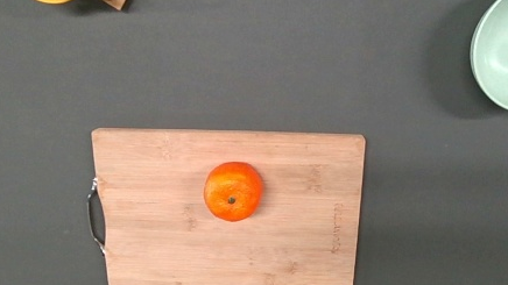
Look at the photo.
Planning a pinch grasp on the orange: how wide is it?
2.6 in
Camera-to-orange range?
19.8 in
